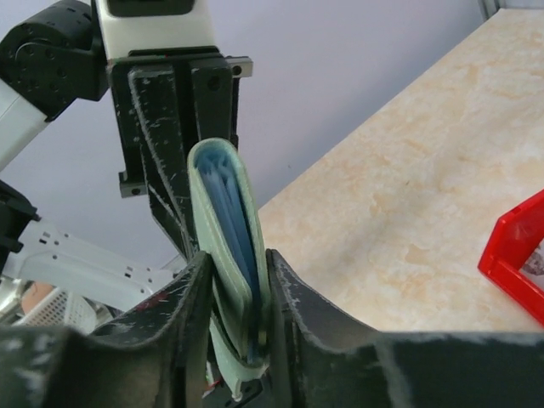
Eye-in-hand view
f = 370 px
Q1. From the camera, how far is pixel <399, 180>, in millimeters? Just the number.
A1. 593

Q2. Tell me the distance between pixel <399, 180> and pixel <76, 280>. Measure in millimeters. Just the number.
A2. 481

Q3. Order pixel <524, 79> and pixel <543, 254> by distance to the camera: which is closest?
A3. pixel <543, 254>

